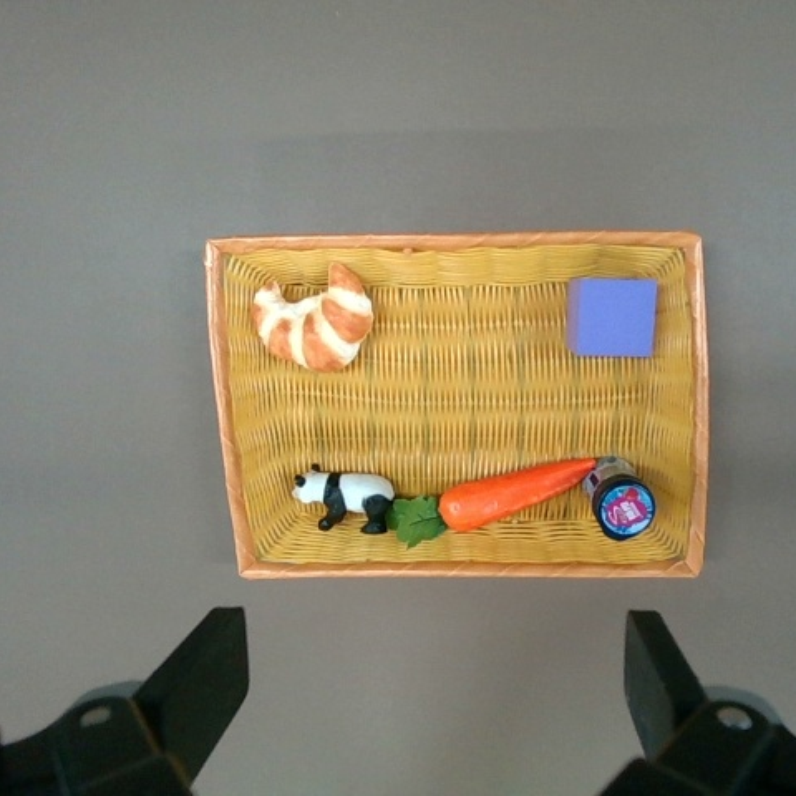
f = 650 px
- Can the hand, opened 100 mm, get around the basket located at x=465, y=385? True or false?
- false
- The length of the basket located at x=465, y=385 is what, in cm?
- Around 39.8 cm, longest side.
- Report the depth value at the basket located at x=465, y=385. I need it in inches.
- Looks like 22.8 in.
